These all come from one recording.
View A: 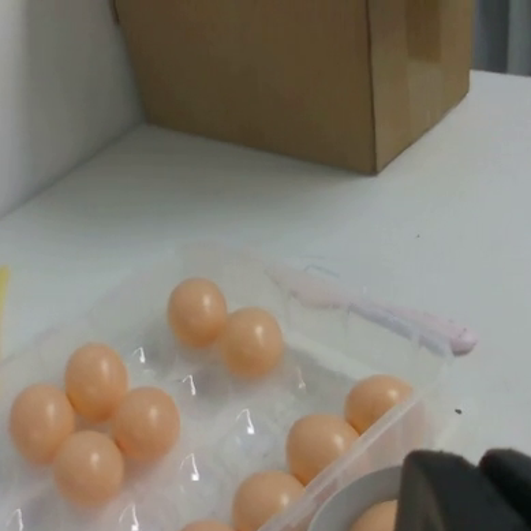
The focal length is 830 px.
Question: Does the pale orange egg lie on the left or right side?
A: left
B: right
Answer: A

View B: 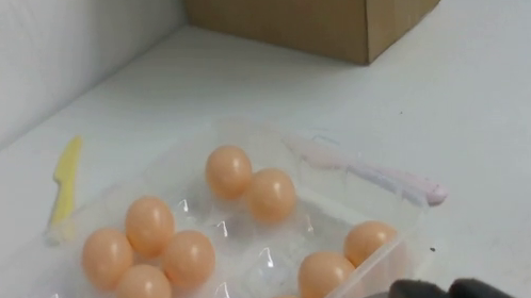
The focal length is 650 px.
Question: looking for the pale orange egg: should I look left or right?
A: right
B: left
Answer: B

